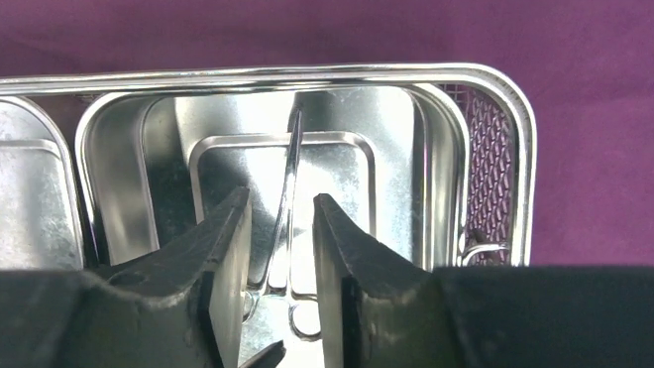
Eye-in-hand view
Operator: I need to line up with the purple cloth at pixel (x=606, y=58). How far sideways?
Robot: right: 0.145 metres
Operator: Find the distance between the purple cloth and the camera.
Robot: roughly 0.189 metres
